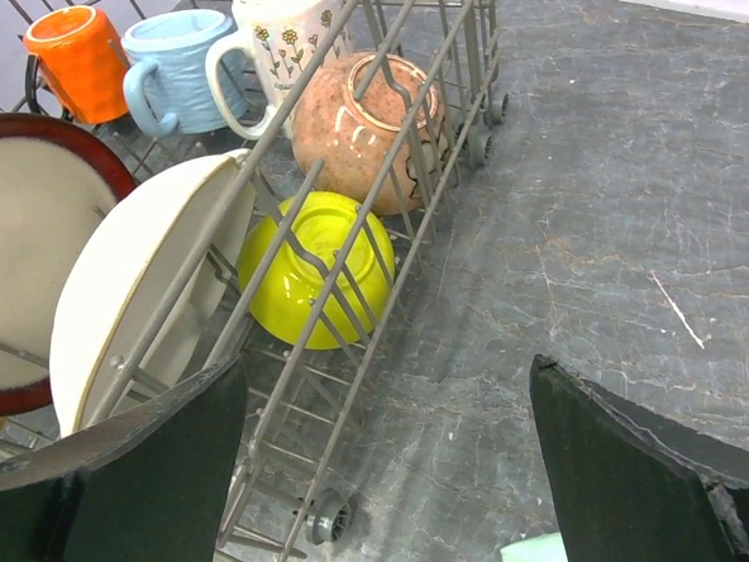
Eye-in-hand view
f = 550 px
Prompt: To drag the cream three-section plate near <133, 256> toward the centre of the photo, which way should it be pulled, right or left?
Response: Right

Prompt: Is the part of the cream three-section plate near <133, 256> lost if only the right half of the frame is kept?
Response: Yes

